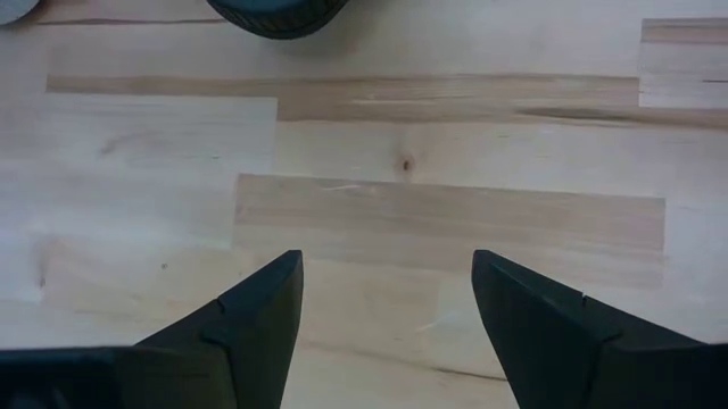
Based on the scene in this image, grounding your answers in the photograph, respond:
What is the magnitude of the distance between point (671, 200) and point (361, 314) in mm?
161

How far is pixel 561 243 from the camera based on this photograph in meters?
0.18

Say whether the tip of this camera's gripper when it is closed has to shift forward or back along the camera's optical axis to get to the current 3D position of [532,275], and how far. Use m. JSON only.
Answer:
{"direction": "back", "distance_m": 0.020}

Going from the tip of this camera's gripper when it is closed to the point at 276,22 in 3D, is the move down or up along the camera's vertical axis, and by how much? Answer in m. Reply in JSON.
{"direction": "up", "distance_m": 0.093}

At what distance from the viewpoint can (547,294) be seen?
7.7cm

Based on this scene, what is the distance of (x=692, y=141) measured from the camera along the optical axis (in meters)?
0.17

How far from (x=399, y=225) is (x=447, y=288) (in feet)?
0.13

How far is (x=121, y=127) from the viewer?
222 millimetres

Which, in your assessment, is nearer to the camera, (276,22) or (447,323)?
(276,22)

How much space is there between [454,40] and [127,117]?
19.5cm

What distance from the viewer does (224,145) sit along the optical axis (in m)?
0.21

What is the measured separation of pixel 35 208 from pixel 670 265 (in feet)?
1.17

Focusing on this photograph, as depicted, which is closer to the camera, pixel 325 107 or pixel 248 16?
pixel 248 16

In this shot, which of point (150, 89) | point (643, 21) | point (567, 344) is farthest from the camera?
point (150, 89)

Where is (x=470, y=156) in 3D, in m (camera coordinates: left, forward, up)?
(-0.055, 0.190, 0.025)

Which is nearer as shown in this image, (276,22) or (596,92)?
(276,22)

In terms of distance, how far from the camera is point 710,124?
0.17 meters

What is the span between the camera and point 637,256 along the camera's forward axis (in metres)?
0.18

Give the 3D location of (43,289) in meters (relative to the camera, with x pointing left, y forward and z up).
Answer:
(0.197, 0.226, -0.052)

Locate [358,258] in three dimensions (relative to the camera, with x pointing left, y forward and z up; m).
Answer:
(0.002, 0.197, -0.028)

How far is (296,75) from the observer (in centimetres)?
20.6

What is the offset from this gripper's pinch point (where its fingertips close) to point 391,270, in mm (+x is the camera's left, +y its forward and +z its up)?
(-5, 85, -16)

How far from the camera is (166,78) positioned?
0.22 metres

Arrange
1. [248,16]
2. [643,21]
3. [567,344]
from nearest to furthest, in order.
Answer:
[567,344], [248,16], [643,21]

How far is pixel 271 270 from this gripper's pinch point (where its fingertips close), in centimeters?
3.9

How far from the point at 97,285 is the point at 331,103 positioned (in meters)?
0.18

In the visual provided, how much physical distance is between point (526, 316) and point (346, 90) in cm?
15.6
